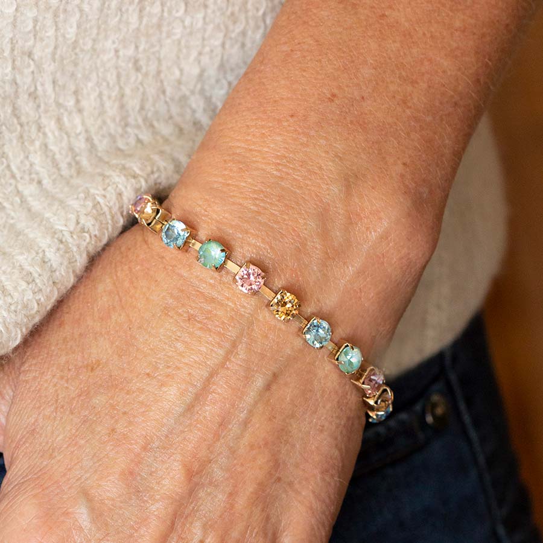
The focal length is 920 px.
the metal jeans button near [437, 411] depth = 14.8 in
